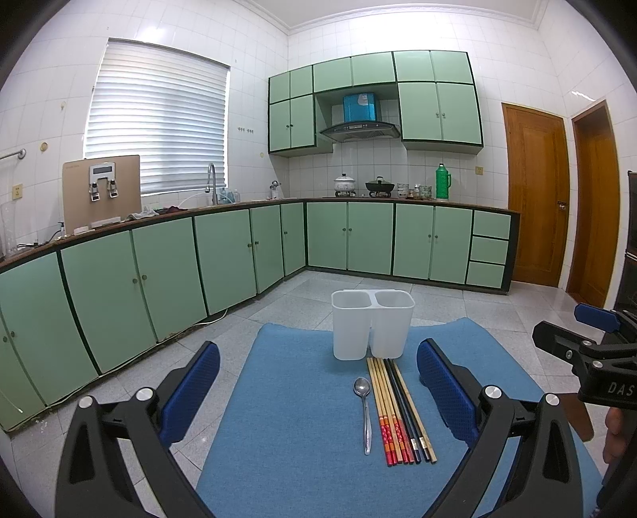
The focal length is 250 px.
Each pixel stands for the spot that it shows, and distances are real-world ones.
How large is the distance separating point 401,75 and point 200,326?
271.7 centimetres

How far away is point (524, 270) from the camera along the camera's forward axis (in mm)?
1964

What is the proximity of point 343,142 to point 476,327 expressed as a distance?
2.598 metres

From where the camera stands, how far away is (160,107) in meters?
1.295

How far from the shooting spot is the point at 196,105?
158.1 cm

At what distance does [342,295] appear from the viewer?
461 mm

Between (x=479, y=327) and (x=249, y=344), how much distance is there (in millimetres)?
1175

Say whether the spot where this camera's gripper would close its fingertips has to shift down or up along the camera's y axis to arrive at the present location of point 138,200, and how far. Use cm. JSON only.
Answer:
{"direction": "up", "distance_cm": 45.9}

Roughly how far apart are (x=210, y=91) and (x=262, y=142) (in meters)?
0.888

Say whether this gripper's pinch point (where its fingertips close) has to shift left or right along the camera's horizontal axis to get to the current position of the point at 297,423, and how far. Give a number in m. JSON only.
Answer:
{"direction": "left", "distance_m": 0.030}

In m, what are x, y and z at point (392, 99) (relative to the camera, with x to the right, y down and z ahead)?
(0.822, -1.879, 2.100)

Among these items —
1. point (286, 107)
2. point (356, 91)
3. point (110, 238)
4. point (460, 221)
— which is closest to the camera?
point (110, 238)

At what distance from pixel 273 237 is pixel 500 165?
240.6 cm

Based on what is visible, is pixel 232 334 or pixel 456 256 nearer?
pixel 232 334

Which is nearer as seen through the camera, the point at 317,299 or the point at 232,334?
the point at 232,334

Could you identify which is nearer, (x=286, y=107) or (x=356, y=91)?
(x=356, y=91)

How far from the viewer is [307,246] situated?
101.76 inches

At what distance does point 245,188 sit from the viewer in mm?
2338

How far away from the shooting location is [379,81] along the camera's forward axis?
175.9cm

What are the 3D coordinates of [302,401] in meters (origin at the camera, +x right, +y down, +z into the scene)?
(-0.025, 0.211, 0.354)

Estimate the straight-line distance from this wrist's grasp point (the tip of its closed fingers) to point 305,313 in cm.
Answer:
159.5

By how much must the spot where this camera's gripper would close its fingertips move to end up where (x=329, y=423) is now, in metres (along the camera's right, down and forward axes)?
(0.017, 0.191, 0.179)

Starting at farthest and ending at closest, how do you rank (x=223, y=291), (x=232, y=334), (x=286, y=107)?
(x=286, y=107) → (x=223, y=291) → (x=232, y=334)

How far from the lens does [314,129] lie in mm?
2232

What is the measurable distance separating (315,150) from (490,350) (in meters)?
2.623

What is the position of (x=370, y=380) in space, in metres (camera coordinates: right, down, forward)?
(0.092, 0.194, 0.394)

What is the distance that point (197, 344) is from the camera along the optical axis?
128.9cm
